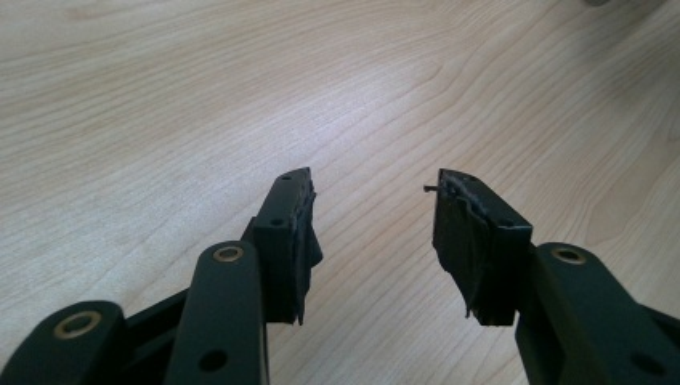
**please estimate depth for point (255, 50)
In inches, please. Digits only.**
6.4

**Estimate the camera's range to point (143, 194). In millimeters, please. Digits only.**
130

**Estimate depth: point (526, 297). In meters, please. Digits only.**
0.073

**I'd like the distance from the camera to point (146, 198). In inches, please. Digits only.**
5.1

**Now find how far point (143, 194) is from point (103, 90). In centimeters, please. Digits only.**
4.6

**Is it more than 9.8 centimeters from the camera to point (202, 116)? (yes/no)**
Yes.

